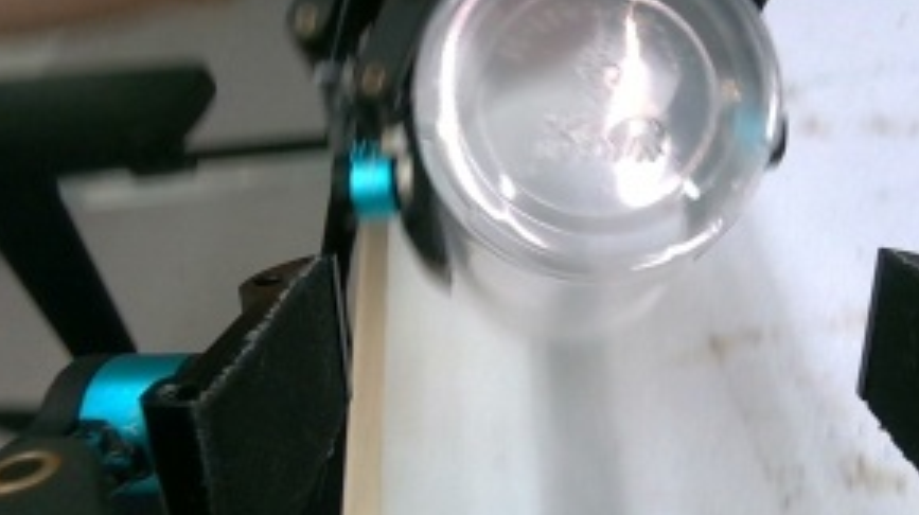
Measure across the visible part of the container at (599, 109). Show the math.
Actual span: about 5.2 cm
Edge pixels: (427, 167), (777, 70)
Span in pixels = sqrt((777 - 427)^2 + (167 - 70)^2) = 363 px
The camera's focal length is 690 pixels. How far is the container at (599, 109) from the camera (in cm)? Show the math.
Distance = focal length * actual span / span in pixels = 690 * 5.2 / 363 = 9.9 cm
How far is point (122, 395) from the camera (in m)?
0.072
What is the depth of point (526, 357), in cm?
29.4
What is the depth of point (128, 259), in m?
1.180
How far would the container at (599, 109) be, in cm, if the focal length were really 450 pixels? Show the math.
Distance = focal length * actual span / span in pixels = 450 * 5.2 / 363 = 6.4 cm
